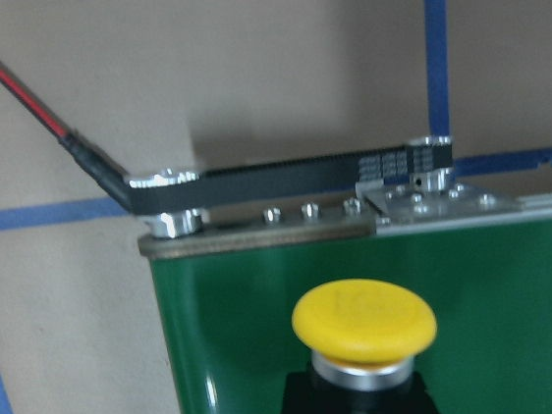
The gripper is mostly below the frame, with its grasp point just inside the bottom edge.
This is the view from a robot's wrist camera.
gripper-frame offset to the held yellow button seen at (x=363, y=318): 1 millimetre to the right; 37 millimetres up; 24 millimetres back
